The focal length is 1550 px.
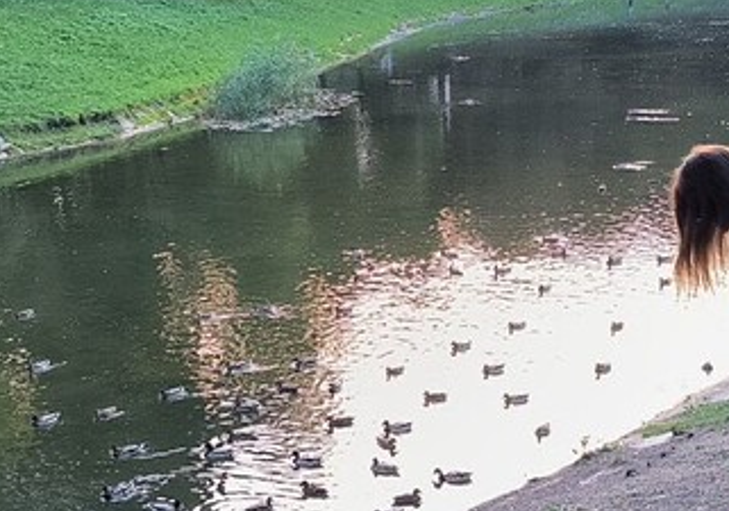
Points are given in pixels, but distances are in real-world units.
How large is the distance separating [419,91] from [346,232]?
18547 millimetres

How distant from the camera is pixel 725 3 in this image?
2926 inches

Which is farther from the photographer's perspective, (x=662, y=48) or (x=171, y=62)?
(x=662, y=48)

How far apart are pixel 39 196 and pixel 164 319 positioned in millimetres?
9924

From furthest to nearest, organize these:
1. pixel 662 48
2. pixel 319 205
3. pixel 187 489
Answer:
pixel 662 48, pixel 319 205, pixel 187 489

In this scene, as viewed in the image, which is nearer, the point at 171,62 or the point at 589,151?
the point at 589,151

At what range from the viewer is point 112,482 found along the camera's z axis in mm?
16825

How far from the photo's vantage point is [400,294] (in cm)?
2399

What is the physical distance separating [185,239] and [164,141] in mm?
10123

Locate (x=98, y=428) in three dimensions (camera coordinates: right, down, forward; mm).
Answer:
(-3147, 2045, 18560)

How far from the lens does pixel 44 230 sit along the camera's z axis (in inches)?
1144

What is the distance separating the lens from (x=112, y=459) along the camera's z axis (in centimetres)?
1747

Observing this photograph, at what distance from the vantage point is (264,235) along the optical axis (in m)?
28.3

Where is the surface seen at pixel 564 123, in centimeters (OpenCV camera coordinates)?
(522, -344, 4017)

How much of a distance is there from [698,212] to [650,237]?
72.9 feet

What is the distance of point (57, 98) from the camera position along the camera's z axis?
38.2m

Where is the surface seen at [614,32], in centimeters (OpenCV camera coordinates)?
(998, -890, 6127)

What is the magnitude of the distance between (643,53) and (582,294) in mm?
32174

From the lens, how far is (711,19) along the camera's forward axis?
6629cm

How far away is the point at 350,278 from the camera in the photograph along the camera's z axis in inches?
983

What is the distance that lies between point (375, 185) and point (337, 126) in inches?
309

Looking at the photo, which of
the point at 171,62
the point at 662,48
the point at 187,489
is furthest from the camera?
the point at 662,48

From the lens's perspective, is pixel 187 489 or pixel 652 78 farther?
pixel 652 78
